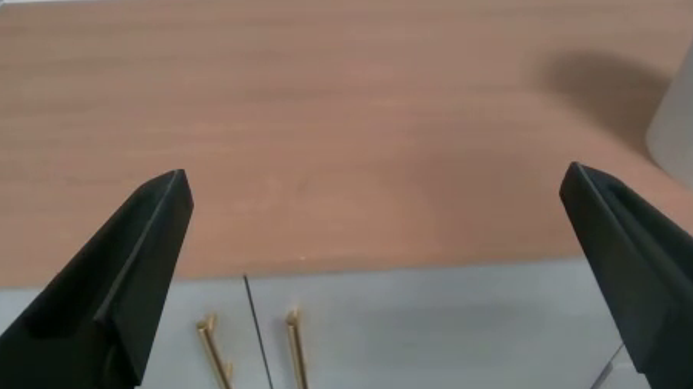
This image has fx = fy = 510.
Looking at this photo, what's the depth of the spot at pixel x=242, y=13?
It's 78.9 centimeters away.

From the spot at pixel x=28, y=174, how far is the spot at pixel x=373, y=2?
Straight line: 57.9 centimeters.

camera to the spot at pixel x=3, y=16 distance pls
The depth is 78.7 centimeters.

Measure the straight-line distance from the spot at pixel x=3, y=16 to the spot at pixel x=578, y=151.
Estimated: 86.6 centimeters.

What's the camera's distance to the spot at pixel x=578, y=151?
The spot at pixel x=578, y=151 sits about 51.5 centimeters away.

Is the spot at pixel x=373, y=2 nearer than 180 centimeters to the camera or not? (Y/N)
Y

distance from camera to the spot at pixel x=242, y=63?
That's 65.7 centimeters.

